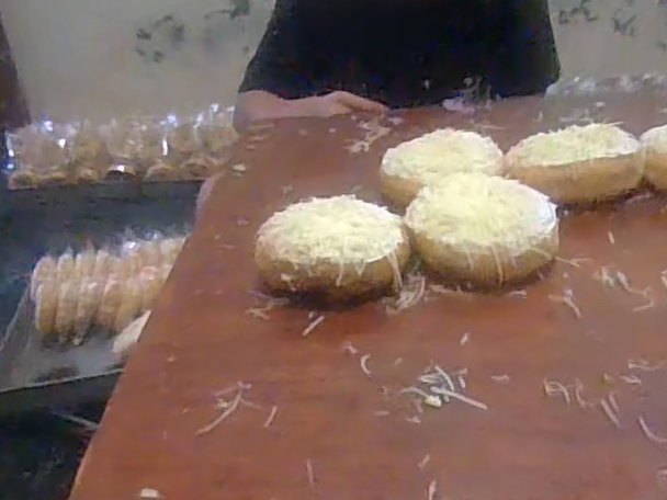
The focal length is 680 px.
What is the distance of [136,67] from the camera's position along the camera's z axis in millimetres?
2184

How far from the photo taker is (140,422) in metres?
0.349

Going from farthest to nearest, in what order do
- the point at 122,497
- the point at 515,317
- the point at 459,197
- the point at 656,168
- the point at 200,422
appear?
the point at 656,168 → the point at 459,197 → the point at 515,317 → the point at 200,422 → the point at 122,497

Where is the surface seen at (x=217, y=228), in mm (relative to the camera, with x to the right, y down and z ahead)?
(-91, -17, 537)

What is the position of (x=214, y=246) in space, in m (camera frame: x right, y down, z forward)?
(-0.089, -0.003, 0.510)

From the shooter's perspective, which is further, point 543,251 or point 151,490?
point 543,251

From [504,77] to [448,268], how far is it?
0.816 m

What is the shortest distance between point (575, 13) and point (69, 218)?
5.406 ft

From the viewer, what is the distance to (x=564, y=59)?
211.0 centimetres

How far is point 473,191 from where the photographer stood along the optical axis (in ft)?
1.539

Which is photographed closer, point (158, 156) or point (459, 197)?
point (459, 197)

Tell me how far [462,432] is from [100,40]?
213.2 centimetres

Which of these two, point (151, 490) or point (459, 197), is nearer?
point (151, 490)

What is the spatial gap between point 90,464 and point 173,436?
4.1 centimetres

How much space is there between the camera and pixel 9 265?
2019 millimetres

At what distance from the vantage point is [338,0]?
1139 millimetres

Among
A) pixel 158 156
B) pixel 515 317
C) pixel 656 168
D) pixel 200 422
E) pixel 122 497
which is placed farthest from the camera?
pixel 158 156

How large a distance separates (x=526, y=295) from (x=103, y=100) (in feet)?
6.725

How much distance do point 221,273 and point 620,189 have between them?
0.994ft

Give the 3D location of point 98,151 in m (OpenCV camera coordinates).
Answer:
(-0.699, -0.292, 2.022)

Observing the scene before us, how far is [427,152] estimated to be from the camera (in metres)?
0.552

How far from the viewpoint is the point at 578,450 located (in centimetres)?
31.1

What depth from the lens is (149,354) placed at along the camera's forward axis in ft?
1.308
